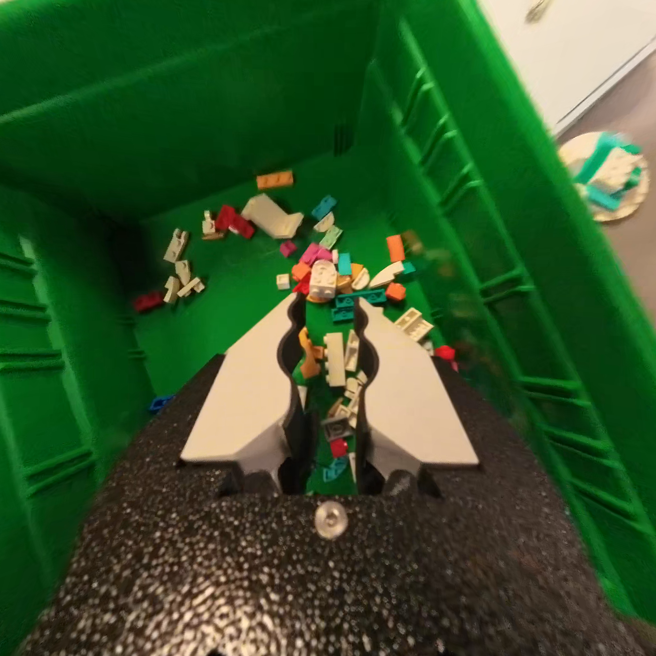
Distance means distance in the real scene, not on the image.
Straight-line distance, the spot at pixel [104, 253] to the spot at pixel [84, 93]: 9.4cm.
The spot at pixel [84, 93] appears at a camera distance of 11.3cm.
Of the spot at pixel [281, 52] and the spot at pixel [176, 236], the camera is closer to the spot at pixel [281, 52].
Looking through the camera, the spot at pixel [27, 167] is about 13.1cm away.
Comparing the spot at pixel [50, 314] with the spot at pixel [104, 253], the object at greater depth is the spot at pixel [104, 253].
The spot at pixel [147, 69] and the spot at pixel [50, 314] are 11.7cm apart.
distance from the spot at pixel [27, 167] to the spot at pixel [281, 52] is roughly 13.2cm
